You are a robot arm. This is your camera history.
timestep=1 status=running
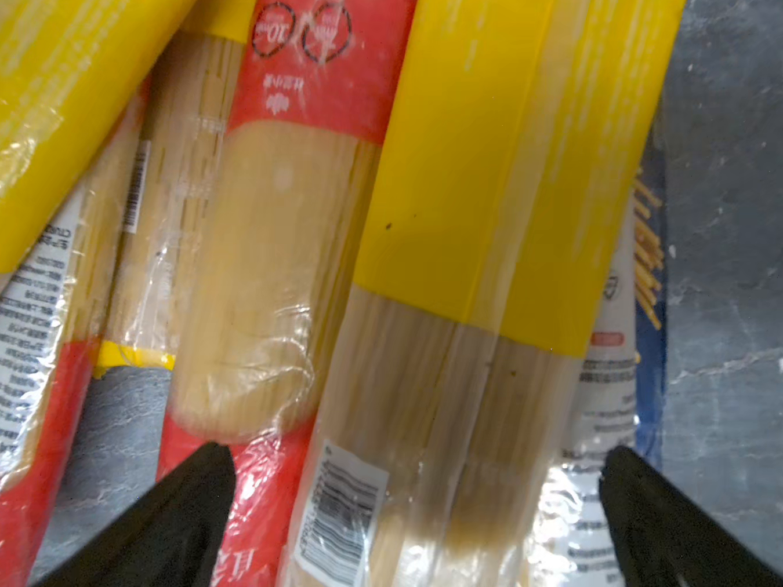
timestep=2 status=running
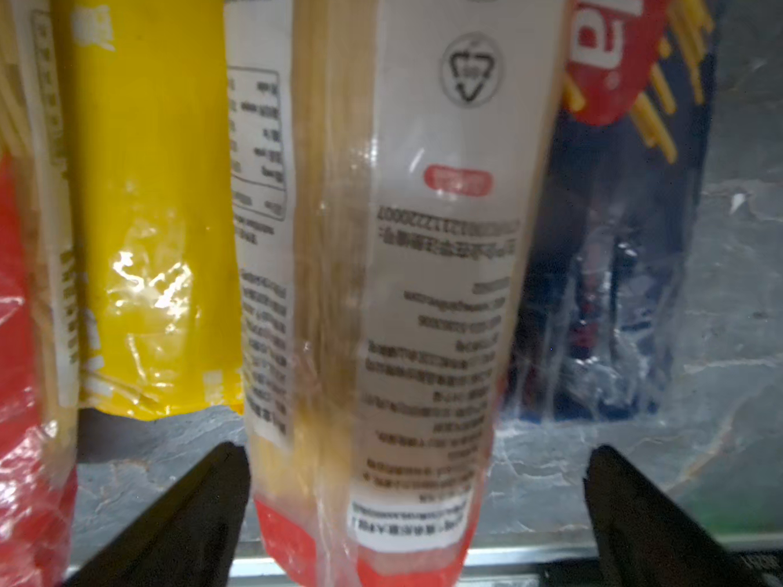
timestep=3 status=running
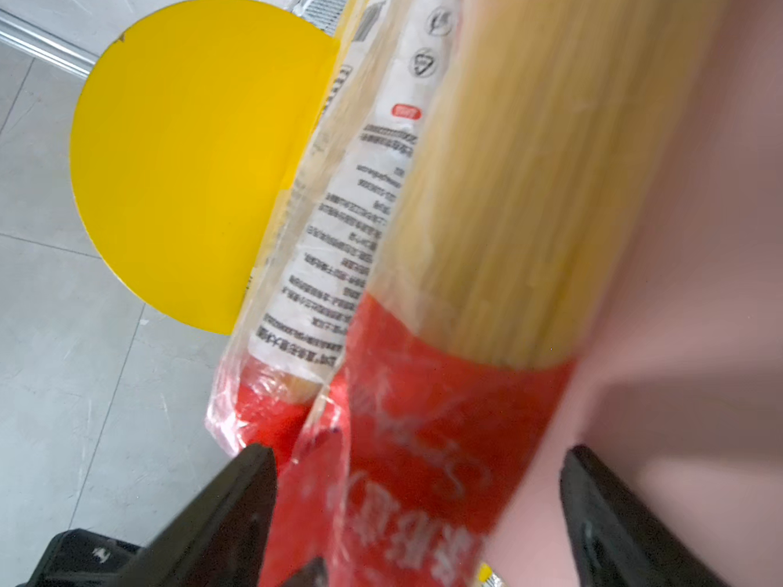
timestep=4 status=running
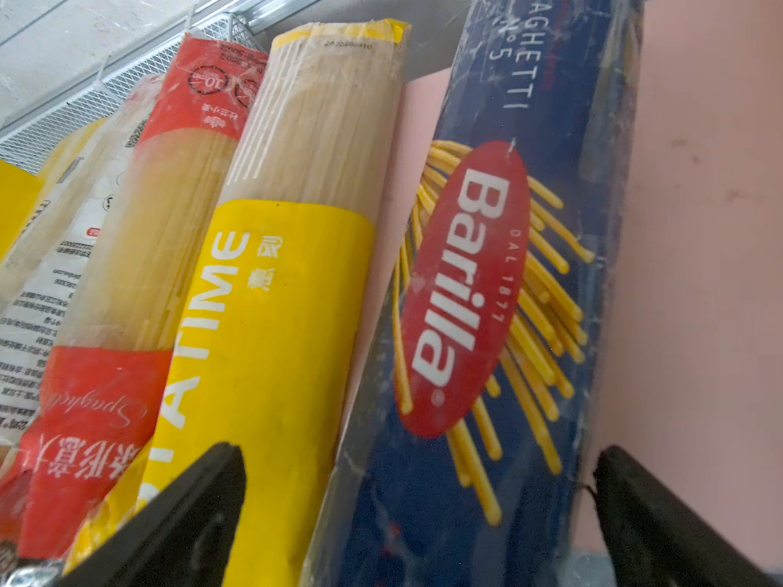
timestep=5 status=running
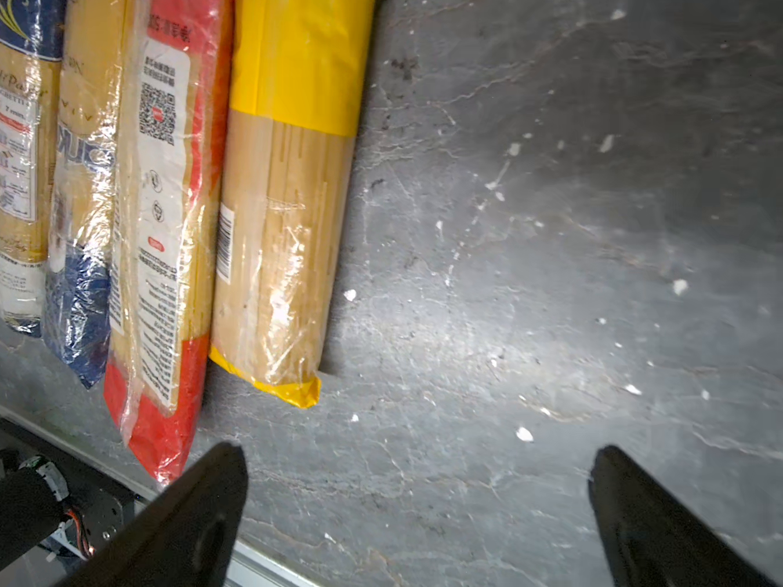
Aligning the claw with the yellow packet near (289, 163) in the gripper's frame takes 2 in to the left and 1 in up.
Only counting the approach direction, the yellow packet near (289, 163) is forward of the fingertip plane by 5 in.
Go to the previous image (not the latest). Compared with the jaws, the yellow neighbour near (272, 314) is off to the left.
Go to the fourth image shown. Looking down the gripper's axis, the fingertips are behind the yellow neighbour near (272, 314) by 2 in.
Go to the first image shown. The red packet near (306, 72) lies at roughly 6 in from the camera.
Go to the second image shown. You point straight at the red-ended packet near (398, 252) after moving 0 in to the left and 2 in up.
